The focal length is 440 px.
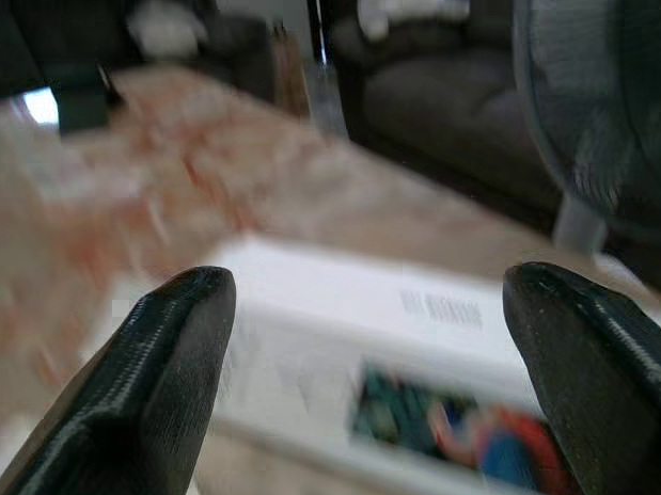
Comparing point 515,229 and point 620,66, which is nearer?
point 620,66

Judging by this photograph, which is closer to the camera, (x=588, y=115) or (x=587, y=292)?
(x=587, y=292)

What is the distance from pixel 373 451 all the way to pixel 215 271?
0.138 meters

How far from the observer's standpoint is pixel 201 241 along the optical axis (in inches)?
13.82

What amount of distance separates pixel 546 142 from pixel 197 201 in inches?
11.66

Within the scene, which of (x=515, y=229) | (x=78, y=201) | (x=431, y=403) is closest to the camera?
(x=431, y=403)

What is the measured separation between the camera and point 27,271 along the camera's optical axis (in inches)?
13.44

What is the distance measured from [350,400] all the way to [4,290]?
0.287 m

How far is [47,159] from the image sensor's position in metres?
0.514

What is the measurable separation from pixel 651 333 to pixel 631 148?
282 mm

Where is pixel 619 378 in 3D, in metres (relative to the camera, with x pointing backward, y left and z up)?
(-0.062, -0.043, -0.019)

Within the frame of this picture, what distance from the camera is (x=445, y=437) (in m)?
0.180

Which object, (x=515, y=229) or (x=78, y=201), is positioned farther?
(x=78, y=201)

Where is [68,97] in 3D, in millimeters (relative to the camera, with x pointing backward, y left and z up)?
(-573, 346, 199)

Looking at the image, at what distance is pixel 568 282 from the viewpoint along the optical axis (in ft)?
0.267

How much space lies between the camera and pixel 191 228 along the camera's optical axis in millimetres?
367

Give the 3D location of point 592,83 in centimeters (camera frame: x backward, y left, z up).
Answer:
(-27.1, -16.7, 10.5)

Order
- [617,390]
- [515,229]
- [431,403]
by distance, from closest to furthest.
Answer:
[617,390] < [431,403] < [515,229]

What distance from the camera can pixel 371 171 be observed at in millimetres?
416

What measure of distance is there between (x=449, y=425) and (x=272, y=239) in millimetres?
204

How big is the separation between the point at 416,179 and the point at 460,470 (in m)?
0.270

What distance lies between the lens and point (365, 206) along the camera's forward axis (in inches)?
14.51

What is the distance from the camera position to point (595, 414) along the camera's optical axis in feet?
0.225
